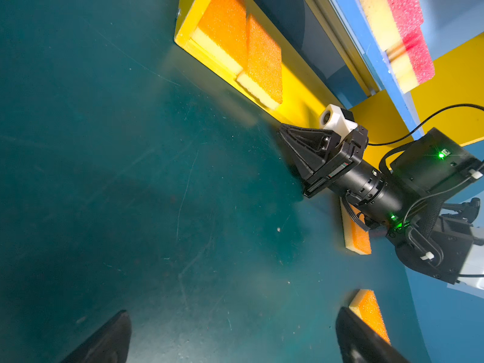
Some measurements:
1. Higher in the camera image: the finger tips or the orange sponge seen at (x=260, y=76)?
The orange sponge seen at (x=260, y=76) is higher in the camera image.
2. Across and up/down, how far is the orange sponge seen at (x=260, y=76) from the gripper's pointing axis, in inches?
The gripper should go 1.5 in to the right and 4.0 in up.
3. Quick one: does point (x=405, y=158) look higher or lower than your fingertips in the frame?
Point (x=405, y=158) is higher in the frame.
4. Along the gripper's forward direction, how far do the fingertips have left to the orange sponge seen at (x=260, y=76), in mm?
232 mm along the approach axis.
